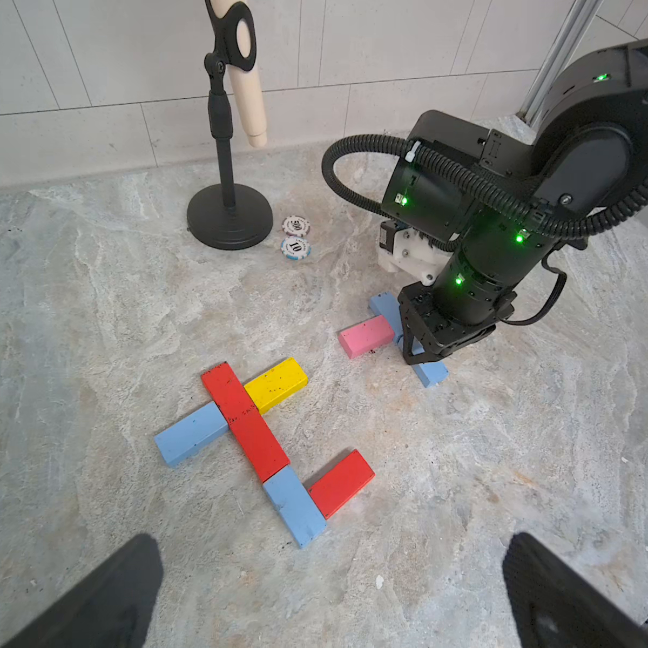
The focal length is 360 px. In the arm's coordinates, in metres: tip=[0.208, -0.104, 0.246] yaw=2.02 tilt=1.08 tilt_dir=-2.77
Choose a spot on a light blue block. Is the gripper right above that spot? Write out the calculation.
Light blue block: pixel (289, 495)
Spot straight below the gripper: (291, 586)
Offset right in the picture ≈ -0.006 m
Offset up in the picture ≈ 0.062 m
Picture right, in the arm's axes = (cos(yaw), sin(yaw)) = (cos(2.02), sin(2.02)) = (-0.434, 0.901)
Picture up, in the arm's axes = (-sin(yaw), cos(yaw)) = (-0.901, -0.434)
Move = offset right × picture right + offset up × picture up = -0.006 × (-0.434, 0.901) + 0.062 × (-0.901, -0.434) = (-0.053, -0.032) m
New position = tip + move = (0.208, -0.104) + (-0.053, -0.032) = (0.155, -0.136) m
Length of the move = √((-0.053)² + (-0.032)²) = 0.062 m
Lined up (within 0.02 m)? 0.062 ≥ 0.02, so no
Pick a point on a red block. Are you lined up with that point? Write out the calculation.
Red block: pixel (264, 451)
Spot straight below the gripper: (291, 586)
Offset right in the picture ≈ -0.032 m
Offset up in the picture ≈ 0.097 m
Picture right, in the arm's axes = (cos(yaw), sin(yaw)) = (cos(2.02), sin(2.02)) = (-0.434, 0.901)
Picture up, in the arm's axes = (-sin(yaw), cos(yaw)) = (-0.901, -0.434)
Move = offset right × picture right + offset up × picture up = -0.032 × (-0.434, 0.901) + 0.097 × (-0.901, -0.434) = (-0.074, -0.071) m
New position = tip + move = (0.208, -0.104) + (-0.074, -0.071) = (0.134, -0.175) m
Length of the move = √((-0.074)² + (-0.071)²) = 0.103 m
Lined up (within 0.02 m)? 0.103 ≥ 0.02, so no
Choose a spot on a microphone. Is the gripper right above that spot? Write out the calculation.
Microphone: pixel (246, 84)
Spot straight below the gripper: (291, 586)
Offset right in the picture ≈ -0.082 m
Offset up in the picture ≈ 0.426 m
Picture right, in the arm's axes = (cos(yaw), sin(yaw)) = (cos(2.02), sin(2.02)) = (-0.434, 0.901)
Picture up, in the arm's axes = (-sin(yaw), cos(yaw)) = (-0.901, -0.434)
Move = offset right × picture right + offset up × picture up = -0.082 × (-0.434, 0.901) + 0.426 × (-0.901, -0.434) = (-0.348, -0.259) m
New position = tip + move = (0.208, -0.104) + (-0.348, -0.259) = (-0.140, -0.363) m
Length of the move = √((-0.348)² + (-0.259)²) = 0.434 m
Lined up (within 0.02 m)? 0.434 ≥ 0.02, so no
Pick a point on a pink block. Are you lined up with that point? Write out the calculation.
Pink block: pixel (372, 333)
Spot straight below the gripper: (291, 586)
Offset right in the picture ≈ 0.078 m
Offset up in the picture ≈ 0.229 m
Picture right, in the arm's axes = (cos(yaw), sin(yaw)) = (cos(2.02), sin(2.02)) = (-0.434, 0.901)
Picture up, in the arm's axes = (-sin(yaw), cos(yaw)) = (-0.901, -0.434)
Move = offset right × picture right + offset up × picture up = 0.078 × (-0.434, 0.901) + 0.229 × (-0.901, -0.434) = (-0.240, -0.029) m
New position = tip + move = (0.208, -0.104) + (-0.240, -0.029) = (-0.032, -0.133) m
Length of the move = √((-0.240)² + (-0.029)²) = 0.242 m
Lined up (within 0.02 m)? 0.242 ≥ 0.02, so no
